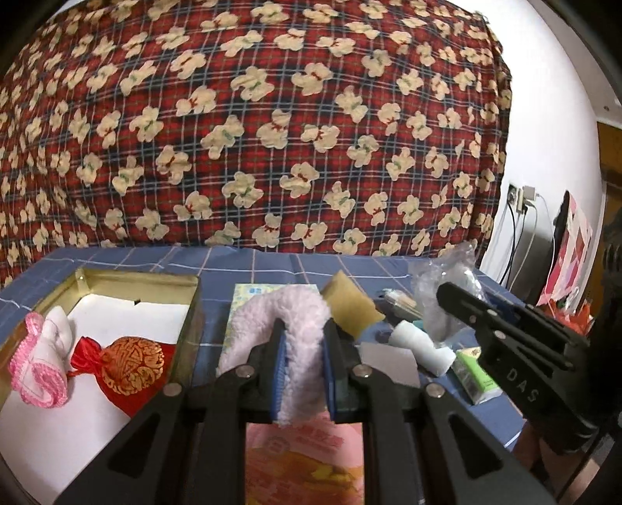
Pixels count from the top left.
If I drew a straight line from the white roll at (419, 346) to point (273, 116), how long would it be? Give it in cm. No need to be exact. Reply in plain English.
Straight-line distance, the white roll at (419, 346) to point (273, 116): 42 cm.
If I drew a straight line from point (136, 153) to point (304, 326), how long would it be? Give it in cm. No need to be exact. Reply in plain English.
Straight-line distance, point (136, 153) to point (304, 326): 45 cm.
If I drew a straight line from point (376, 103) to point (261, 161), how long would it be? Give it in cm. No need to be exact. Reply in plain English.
Straight-line distance, point (376, 103) to point (261, 161): 27 cm.
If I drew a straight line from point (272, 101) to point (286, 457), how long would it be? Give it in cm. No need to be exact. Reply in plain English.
Straight-line distance, point (272, 101) to point (286, 457): 47 cm.
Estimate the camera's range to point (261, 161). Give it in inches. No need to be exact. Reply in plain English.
From where the picture was taken, point (261, 161) is about 16 in away.
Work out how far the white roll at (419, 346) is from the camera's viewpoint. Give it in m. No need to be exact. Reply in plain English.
The depth of the white roll at (419, 346) is 0.22 m.
